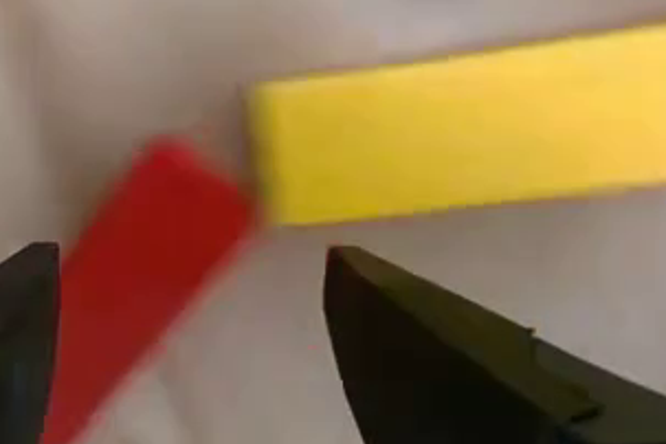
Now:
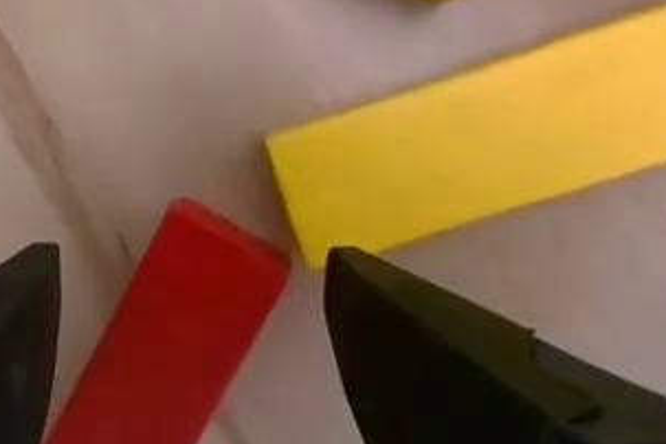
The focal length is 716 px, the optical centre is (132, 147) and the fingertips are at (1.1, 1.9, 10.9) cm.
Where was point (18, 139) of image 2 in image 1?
[0, 46]
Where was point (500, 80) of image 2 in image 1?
[507, 69]
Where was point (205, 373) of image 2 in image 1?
[156, 306]
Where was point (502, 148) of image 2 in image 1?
[500, 138]
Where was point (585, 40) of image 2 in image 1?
[605, 43]
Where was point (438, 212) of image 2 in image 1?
[423, 192]
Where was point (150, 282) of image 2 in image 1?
[119, 217]
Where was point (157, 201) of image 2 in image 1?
[136, 129]
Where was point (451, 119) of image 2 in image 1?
[453, 101]
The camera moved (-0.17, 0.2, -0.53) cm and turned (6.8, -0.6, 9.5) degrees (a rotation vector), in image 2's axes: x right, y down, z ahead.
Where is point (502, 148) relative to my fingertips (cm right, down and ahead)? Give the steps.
Same point in image 1: (500, 138)
Lens distortion: small
With the camera's turn undone = (500, 138) rotated by (-6.8, 0.6, -9.5) degrees = (510, 161)
Disparity in y = 161 - 148 = 13 px
Pixels from centre = 161 - 147 = 14 px
Depth = (focal length * move down - pixels from centre * move ahead) / disparity = (716 * 0.2 - 14 * (-0.53)) / 13 = (143.2 - (-7.42)) / 13 = 150.62 / 13 = 11.6 cm
Right of the camera = (x - centre x) * depth / focal length = (502 - 132) * 11.6 / 716 = 6.0 cm
Down from the camera = (y - centre y) * depth / focal length = (148 - 147) * 11.6 / 716 = 0.0 cm
Offset = (right, down, depth) - fingertips = (6.0, 0.0, 11.6) - (1.1, 1.9, 10.9) = (4.9, -1.9, 0.7) cm
Between the fingers? maybe
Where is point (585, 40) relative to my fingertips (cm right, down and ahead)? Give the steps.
Same point in image 1: (605, 43)
Lens distortion: small, but the parallax is too slight for a reliable depth
Estimated depth: about 11.4 cm
Right of the camera = (x - centre x) * depth / focal length = (585 - 132) * 11.4 / 716 = 7.2 cm
Down from the camera = (y - centre y) * depth / focal length = (40 - 147) * 11.4 / 716 = -1.7 cm
Offset = (right, down, depth) - fingertips = (7.2, -1.7, 11.4) - (1.1, 1.9, 10.9) = (6.1, -3.6, 0.5) cm
Between the fingers? no
